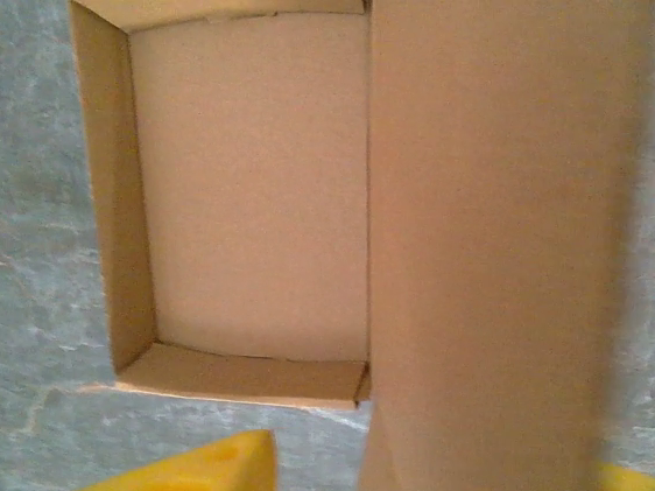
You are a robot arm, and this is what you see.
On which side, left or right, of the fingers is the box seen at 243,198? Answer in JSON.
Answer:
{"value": "left"}
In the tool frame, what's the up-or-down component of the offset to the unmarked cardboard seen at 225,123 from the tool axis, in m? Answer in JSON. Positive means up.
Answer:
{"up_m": 0.038}
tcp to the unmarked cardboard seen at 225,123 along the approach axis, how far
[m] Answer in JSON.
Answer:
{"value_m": 0.199}
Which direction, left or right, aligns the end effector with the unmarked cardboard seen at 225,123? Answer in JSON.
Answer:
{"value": "left"}
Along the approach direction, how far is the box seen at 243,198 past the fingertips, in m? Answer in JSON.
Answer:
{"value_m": 0.186}
